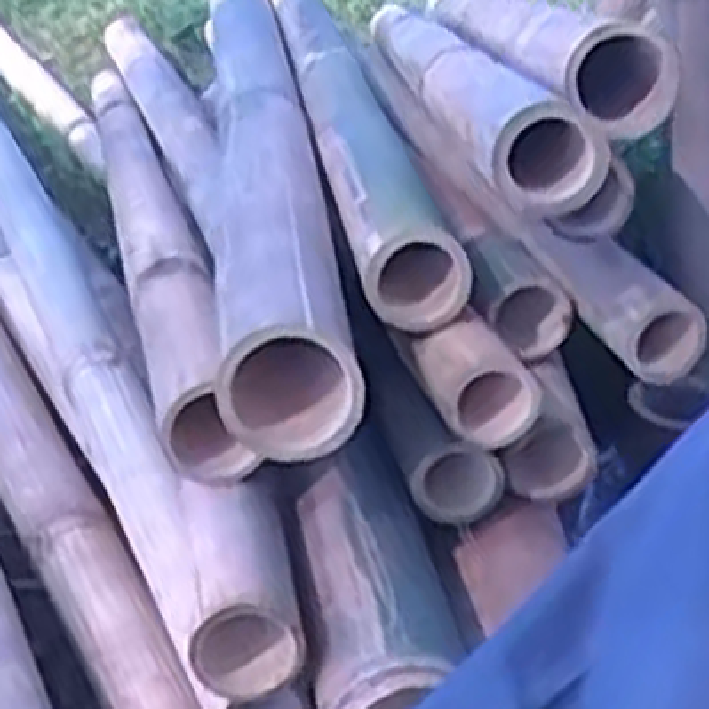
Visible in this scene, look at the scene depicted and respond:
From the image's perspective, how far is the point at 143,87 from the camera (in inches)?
54.54

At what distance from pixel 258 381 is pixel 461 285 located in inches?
6.59

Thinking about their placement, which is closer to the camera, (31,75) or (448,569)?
(448,569)

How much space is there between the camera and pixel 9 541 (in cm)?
100.7

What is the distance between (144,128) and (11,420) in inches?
14.05

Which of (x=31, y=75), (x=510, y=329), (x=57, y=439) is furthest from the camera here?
(x=31, y=75)

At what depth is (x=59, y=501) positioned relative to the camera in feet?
3.21

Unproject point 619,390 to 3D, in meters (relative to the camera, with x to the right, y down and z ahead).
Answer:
(0.200, 0.027, 1.031)

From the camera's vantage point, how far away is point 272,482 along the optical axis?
2.370ft

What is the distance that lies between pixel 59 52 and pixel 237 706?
1.33 meters

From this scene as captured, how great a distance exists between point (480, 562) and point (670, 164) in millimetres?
465

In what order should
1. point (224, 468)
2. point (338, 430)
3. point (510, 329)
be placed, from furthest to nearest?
point (510, 329)
point (224, 468)
point (338, 430)

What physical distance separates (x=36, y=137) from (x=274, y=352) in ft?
3.27

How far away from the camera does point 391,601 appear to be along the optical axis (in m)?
0.65

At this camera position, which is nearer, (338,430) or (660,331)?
(338,430)

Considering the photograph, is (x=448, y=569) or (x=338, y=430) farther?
(x=448, y=569)

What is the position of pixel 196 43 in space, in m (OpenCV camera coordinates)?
(-0.202, -0.396, 1.747)

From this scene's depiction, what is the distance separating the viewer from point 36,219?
128.4cm

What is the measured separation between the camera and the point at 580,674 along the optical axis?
0.55 metres

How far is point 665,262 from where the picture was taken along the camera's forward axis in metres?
1.13

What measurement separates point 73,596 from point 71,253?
0.48m

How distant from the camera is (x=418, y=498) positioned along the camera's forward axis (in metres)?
0.75

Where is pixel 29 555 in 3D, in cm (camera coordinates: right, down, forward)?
(-23.3, 14.4, 96.4)
